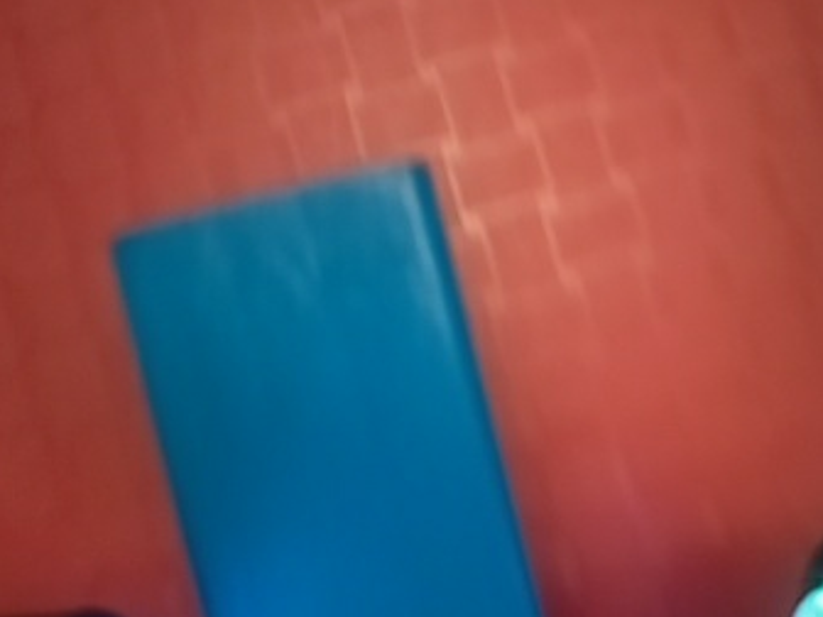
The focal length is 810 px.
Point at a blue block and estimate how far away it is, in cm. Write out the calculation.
Location: (295, 319)
Endpoints: (194, 569), (505, 489)
Size in pixels = √((505 − 194)² + (569 − 489)²) = 321 px
True size ≈ 2.7 cm
Depth = focal length × true size ÷ size in pixels = 810 × 2.7 ÷ 321 = 6.8 cm
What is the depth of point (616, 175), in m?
0.084
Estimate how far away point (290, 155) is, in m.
0.082
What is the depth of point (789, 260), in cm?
8.4
